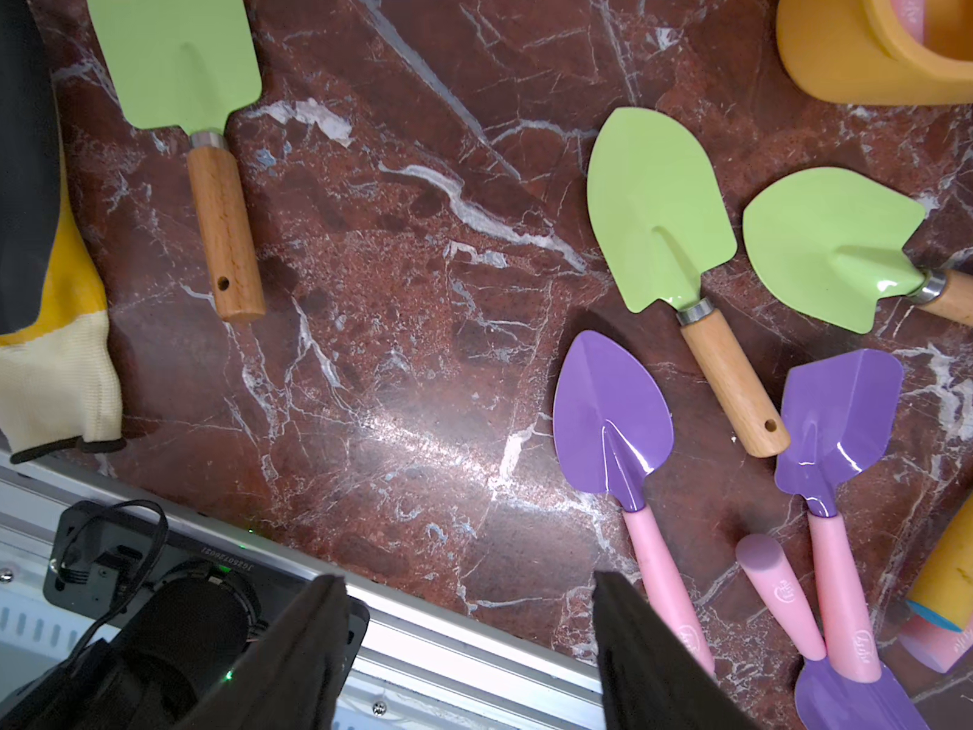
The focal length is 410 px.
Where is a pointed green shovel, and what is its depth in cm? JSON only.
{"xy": [662, 229], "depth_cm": 22.9}
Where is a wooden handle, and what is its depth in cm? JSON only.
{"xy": [739, 391], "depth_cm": 22.2}
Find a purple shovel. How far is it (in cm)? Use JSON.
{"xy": [841, 396], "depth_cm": 23.5}
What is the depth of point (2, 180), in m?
0.192
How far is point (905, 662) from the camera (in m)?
0.298
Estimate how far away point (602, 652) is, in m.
0.092
